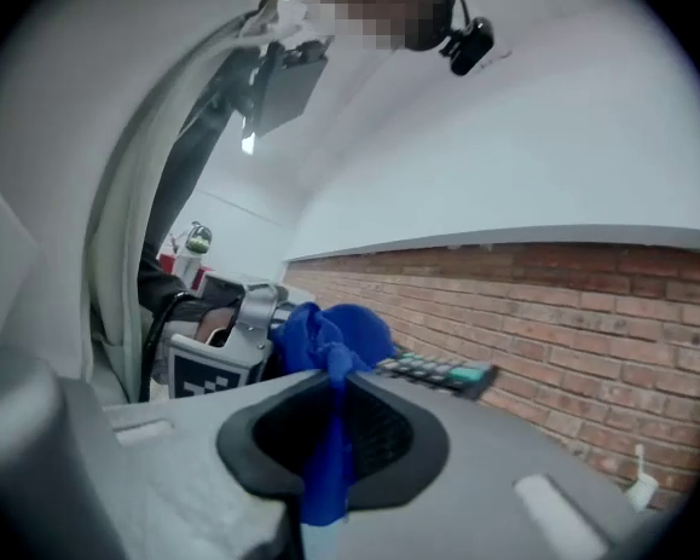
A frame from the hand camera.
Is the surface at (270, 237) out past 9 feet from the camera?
Yep.
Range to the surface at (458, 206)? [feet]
Approximately 2.2 feet.
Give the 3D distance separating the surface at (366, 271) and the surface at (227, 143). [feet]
About 14.1 feet, straight-line.
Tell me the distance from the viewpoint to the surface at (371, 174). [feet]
Roughly 4.7 feet.
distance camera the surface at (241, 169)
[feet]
That's 10.5 feet.
